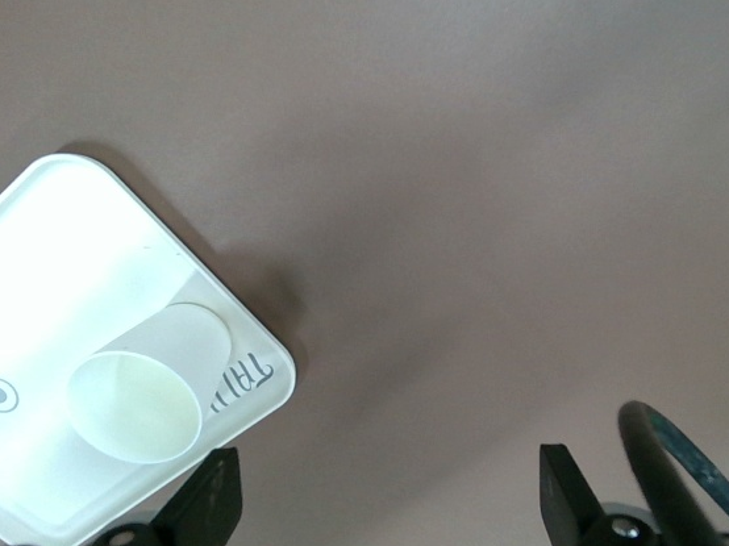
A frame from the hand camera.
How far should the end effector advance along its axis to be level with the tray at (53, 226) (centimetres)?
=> 17.5 centimetres forward.
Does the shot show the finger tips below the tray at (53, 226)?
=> Yes.
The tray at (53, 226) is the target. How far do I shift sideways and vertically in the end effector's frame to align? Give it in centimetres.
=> You'd move 22.8 centimetres left and 6.7 centimetres up.
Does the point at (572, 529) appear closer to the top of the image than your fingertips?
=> No.
